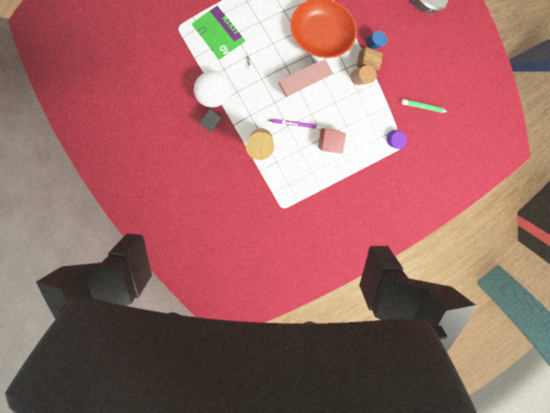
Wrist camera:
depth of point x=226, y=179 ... 17.4 inches
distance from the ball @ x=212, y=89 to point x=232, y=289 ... 15.4 inches
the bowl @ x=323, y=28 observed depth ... 13.8 inches
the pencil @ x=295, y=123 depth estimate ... 15.9 inches
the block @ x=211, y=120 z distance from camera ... 14.7 inches
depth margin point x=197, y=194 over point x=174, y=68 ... 3.2 inches
